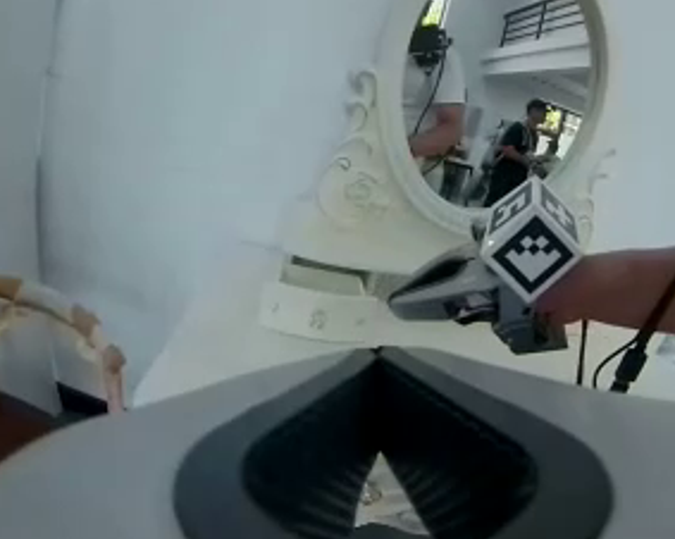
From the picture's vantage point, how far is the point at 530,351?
1.140 ft

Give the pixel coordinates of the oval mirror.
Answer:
(499, 77)

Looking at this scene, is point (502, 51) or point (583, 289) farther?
point (502, 51)

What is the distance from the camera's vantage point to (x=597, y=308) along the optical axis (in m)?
0.287

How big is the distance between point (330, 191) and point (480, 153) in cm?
36.8

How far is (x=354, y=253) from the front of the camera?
0.695m

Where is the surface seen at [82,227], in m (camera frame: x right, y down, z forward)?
(-0.642, -0.077, 0.812)

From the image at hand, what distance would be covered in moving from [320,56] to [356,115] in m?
0.148

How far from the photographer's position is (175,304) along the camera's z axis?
915 mm

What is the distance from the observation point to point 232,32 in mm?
606

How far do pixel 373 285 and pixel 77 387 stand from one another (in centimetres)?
108.1

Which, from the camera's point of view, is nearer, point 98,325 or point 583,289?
point 583,289

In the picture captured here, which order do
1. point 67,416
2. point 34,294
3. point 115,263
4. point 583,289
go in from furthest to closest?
point 67,416, point 115,263, point 34,294, point 583,289

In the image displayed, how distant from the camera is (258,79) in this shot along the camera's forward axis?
2.145ft

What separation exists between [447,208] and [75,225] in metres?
0.905

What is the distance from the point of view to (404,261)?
2.354ft

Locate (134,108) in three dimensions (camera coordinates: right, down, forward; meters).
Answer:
(-0.450, -0.329, 0.677)

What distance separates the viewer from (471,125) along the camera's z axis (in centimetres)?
73.3
